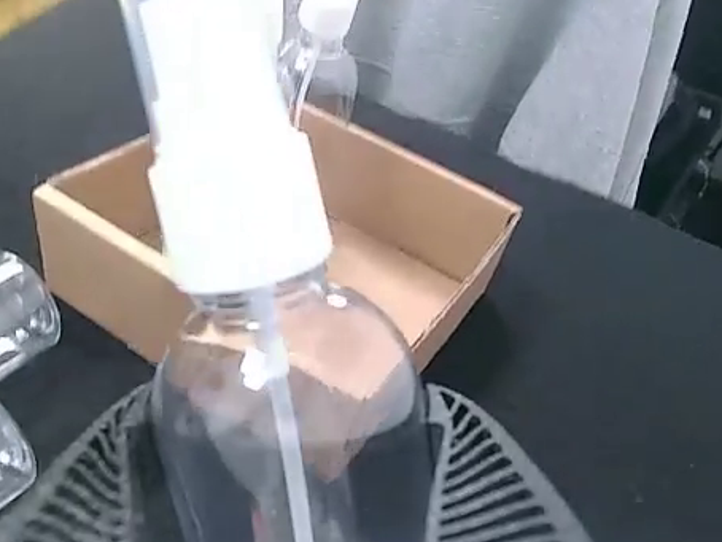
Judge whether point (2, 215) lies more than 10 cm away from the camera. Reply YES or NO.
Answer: YES
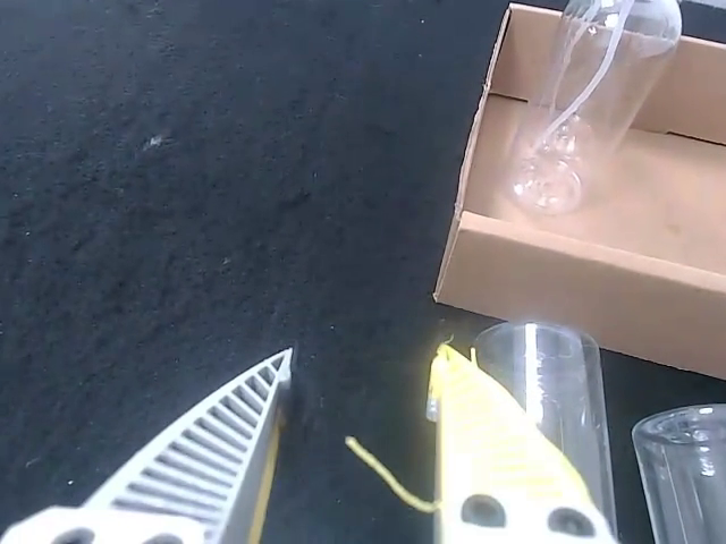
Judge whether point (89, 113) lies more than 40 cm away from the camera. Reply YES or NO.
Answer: NO
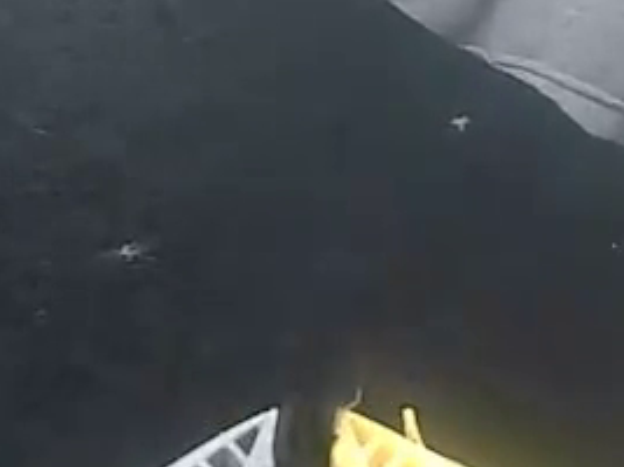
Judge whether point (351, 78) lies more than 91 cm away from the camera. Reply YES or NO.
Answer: NO
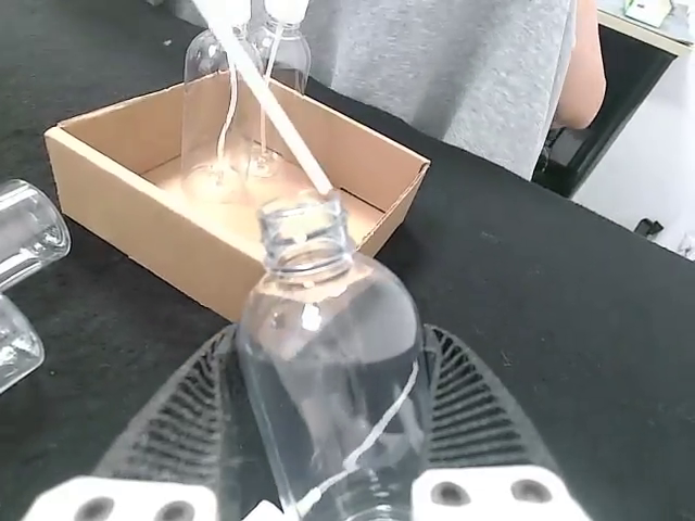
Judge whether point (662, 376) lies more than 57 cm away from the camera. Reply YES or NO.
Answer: NO
